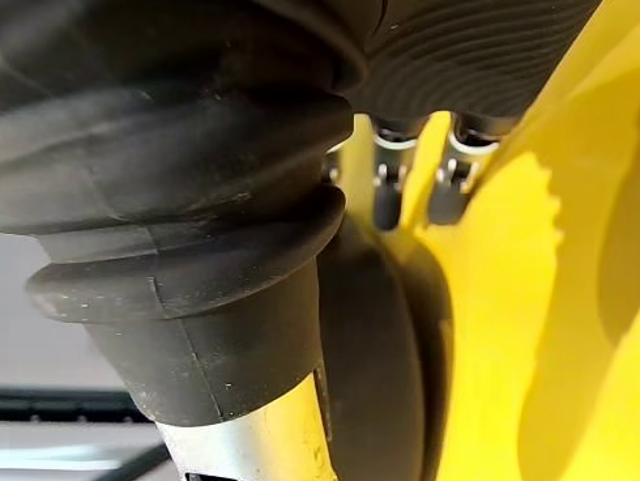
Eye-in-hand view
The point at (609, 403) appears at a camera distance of 0.104 metres.
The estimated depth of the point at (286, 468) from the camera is 0.085 metres.
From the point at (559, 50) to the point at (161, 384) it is 0.107 metres.
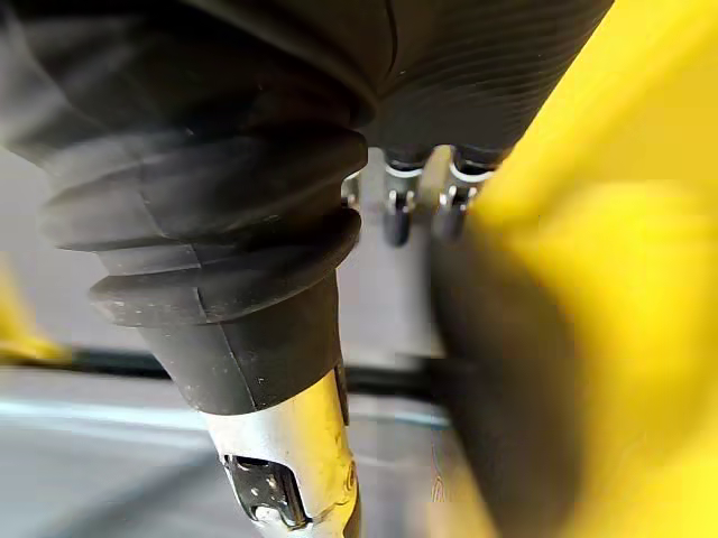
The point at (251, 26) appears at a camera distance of 0.050 metres.
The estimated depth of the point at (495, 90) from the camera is 0.084 metres.
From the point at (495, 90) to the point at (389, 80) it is 0.032 metres.
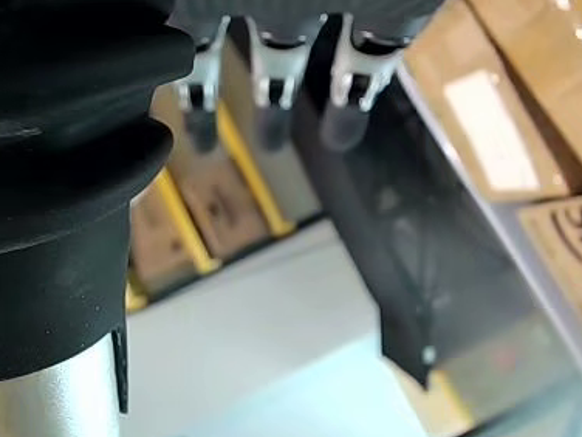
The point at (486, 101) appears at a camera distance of 0.440 metres.
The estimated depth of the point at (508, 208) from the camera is 0.517 metres.
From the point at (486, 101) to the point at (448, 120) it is 0.064 metres.
